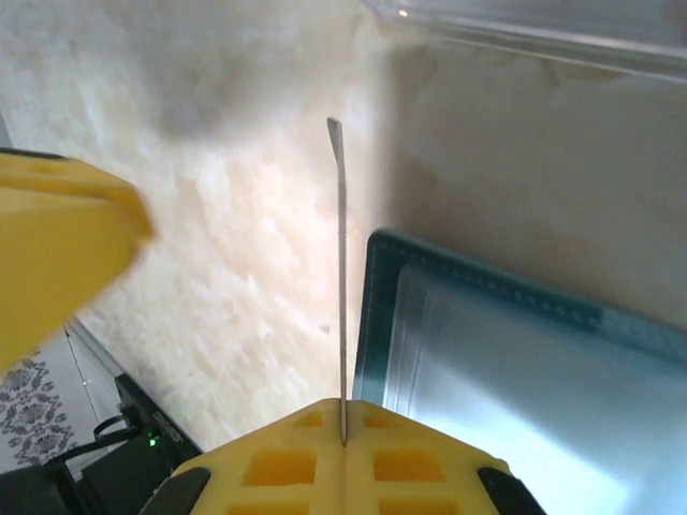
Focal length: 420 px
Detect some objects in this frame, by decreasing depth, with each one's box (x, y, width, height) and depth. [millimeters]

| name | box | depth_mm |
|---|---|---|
| teal plastic tray | [353, 230, 334, 174] | 113 |
| clear plastic container | [383, 265, 304, 250] | 88 |
| clear plastic container | [365, 0, 322, 79] | 69 |

